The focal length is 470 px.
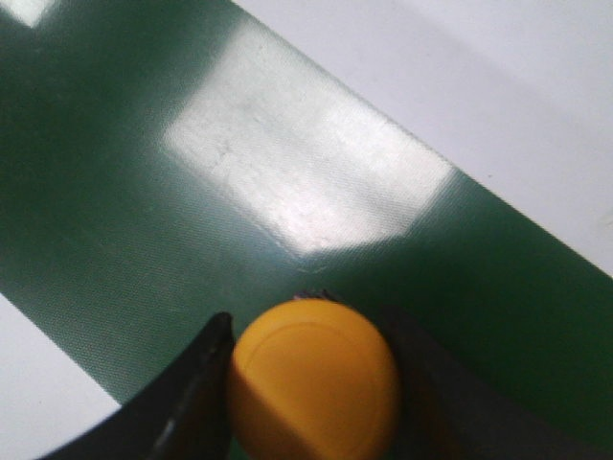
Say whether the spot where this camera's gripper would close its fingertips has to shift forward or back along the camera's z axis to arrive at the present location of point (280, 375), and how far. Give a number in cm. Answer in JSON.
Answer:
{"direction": "back", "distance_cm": 2.5}

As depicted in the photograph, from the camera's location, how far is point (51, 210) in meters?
0.187

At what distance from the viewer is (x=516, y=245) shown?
6.54 inches

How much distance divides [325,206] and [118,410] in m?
0.112

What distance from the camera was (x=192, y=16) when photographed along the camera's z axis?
0.189m

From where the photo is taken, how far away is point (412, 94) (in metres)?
0.247

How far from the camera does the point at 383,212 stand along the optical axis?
17.2 centimetres

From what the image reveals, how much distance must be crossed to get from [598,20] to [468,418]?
0.815 feet

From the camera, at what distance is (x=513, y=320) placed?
164mm

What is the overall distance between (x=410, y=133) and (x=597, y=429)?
118mm

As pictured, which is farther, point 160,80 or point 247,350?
point 160,80

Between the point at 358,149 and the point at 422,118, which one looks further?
the point at 422,118

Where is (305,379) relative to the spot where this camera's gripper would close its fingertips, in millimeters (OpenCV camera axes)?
(-3, -1, -26)

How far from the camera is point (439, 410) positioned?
74 millimetres

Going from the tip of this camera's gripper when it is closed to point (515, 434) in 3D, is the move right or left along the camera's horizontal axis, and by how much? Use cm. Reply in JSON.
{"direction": "right", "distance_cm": 2.6}

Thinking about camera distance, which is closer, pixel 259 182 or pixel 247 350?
pixel 247 350

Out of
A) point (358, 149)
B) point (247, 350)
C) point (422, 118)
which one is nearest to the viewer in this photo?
point (247, 350)

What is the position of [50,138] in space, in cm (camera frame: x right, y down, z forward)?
(-10.1, -3.2, 19.1)

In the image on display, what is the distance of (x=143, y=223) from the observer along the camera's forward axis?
182 millimetres

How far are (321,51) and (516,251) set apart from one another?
0.148 m

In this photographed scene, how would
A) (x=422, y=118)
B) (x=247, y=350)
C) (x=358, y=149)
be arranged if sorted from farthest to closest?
(x=422, y=118), (x=358, y=149), (x=247, y=350)

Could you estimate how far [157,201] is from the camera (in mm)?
183

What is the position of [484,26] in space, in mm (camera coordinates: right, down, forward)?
(94, -100, 247)

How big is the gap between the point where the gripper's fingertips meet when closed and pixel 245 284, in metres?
0.065

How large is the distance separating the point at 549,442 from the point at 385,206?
11.5cm

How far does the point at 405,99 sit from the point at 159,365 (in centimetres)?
17.3

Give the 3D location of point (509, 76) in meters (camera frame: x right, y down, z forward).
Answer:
(0.105, -0.073, 0.243)
